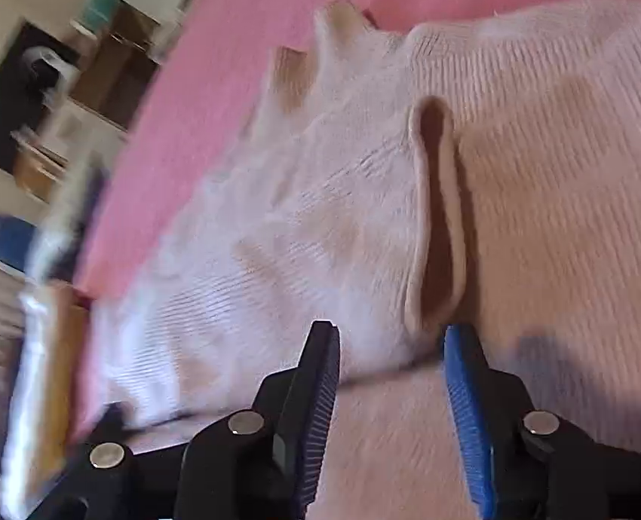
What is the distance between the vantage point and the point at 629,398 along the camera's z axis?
0.108 m

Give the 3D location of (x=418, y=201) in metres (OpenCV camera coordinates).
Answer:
(0.040, -0.023, 0.184)

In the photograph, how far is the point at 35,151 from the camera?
5.670ft

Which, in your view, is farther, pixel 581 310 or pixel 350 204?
pixel 350 204

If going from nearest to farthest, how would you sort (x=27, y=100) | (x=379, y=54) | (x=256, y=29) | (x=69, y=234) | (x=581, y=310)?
(x=581, y=310)
(x=379, y=54)
(x=256, y=29)
(x=69, y=234)
(x=27, y=100)

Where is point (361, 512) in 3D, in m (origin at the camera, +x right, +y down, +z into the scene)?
(0.013, 0.103, 0.168)

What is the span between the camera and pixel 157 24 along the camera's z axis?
210.0 cm

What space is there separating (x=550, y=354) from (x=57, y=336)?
679 millimetres

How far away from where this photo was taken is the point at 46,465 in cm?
56.2

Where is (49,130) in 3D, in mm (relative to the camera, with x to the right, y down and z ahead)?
(-1237, -531, 1771)

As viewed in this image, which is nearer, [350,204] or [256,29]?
[350,204]

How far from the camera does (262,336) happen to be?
9.90 inches

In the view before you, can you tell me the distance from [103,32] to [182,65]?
1.604m

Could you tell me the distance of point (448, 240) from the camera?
0.175 meters

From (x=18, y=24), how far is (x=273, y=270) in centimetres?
262.5

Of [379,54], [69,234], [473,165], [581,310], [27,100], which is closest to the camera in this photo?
[581,310]

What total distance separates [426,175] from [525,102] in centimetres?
5.3

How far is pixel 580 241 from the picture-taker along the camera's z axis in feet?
0.446

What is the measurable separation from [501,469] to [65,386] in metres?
0.697

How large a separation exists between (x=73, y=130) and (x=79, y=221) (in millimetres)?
731

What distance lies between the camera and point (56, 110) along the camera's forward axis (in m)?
1.804

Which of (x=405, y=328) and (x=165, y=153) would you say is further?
(x=165, y=153)

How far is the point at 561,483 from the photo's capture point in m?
0.061
